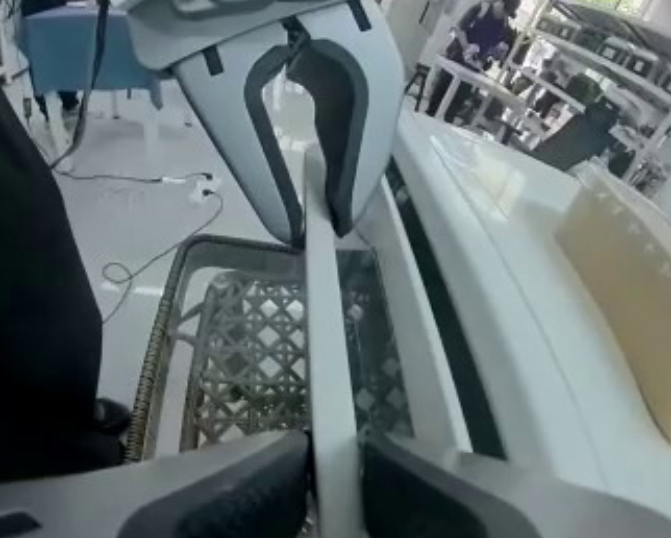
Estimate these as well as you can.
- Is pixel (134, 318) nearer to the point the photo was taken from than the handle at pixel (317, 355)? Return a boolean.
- false
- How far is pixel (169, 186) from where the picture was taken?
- 1.593 m
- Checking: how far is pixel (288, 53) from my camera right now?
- 0.127 m
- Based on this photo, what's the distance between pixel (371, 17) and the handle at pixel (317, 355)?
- 0.151 m
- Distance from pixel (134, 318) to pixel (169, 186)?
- 0.816 m
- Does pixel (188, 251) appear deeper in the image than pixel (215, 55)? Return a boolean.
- true
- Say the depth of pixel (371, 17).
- 0.124 m
